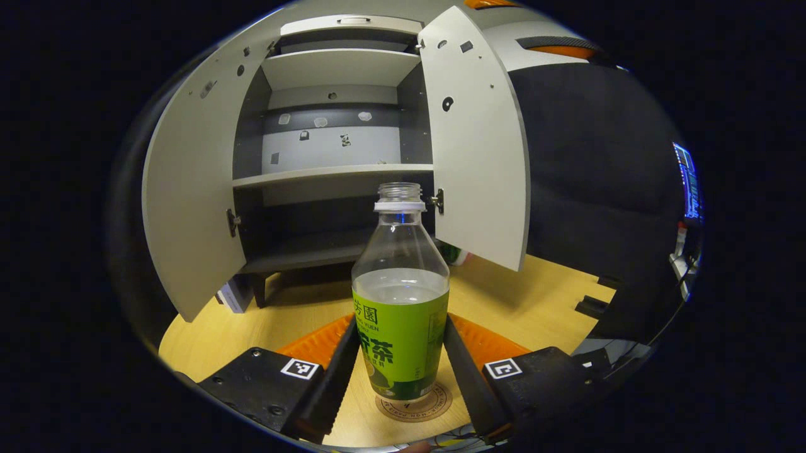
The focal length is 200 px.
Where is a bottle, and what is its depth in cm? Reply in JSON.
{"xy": [401, 268], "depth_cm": 10.7}
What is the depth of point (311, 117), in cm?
53.5
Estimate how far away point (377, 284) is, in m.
0.104
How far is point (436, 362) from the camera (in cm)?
12.0
